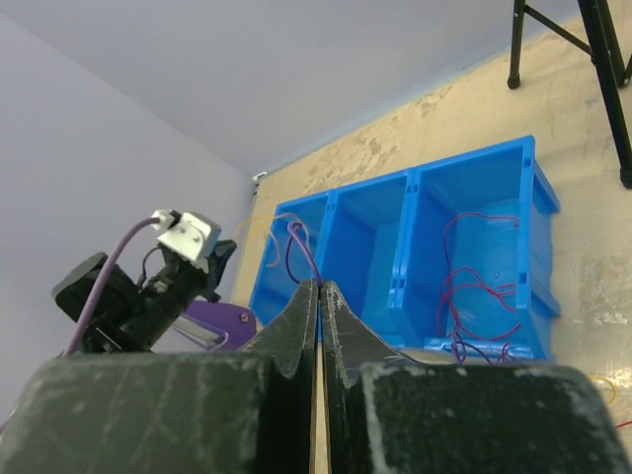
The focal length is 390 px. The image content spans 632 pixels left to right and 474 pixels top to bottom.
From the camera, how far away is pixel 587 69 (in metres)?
0.54

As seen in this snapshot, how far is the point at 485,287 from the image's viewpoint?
1.664 feet

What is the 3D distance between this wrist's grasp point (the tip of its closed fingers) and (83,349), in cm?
37.8

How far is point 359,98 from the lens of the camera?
0.83 metres

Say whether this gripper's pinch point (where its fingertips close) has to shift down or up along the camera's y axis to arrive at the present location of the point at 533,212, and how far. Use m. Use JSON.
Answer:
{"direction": "up", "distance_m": 0.053}

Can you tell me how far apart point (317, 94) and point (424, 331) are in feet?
1.89

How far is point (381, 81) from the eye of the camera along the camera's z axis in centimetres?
78.9

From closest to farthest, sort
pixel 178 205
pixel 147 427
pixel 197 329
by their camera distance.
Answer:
1. pixel 147 427
2. pixel 197 329
3. pixel 178 205

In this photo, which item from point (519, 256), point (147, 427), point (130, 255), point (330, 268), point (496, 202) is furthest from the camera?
point (130, 255)

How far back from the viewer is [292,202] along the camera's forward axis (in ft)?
2.33

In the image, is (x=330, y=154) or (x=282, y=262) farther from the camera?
(x=330, y=154)

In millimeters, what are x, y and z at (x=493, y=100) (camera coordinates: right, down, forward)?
(279, -235, 635)

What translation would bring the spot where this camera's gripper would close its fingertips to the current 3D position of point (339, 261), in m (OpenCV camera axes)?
(0.025, 0.011, 0.465)

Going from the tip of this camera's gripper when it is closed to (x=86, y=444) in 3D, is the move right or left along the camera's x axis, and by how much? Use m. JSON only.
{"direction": "left", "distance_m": 0.017}

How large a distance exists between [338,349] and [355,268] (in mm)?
559

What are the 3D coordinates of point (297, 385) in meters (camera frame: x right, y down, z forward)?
(-0.003, 0.016, 0.044)

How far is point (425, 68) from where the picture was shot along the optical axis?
75.0 centimetres

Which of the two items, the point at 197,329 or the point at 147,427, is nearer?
the point at 147,427

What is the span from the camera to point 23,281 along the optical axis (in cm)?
69.0

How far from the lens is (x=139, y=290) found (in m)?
0.45

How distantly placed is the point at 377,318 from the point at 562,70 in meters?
0.46

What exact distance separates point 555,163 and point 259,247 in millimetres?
644

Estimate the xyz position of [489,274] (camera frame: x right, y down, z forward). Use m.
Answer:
(0.220, 0.041, 0.516)

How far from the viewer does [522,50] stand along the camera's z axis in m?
0.63

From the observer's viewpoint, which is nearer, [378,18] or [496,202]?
[496,202]

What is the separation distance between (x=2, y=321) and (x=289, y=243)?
0.51m

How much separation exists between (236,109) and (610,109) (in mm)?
740
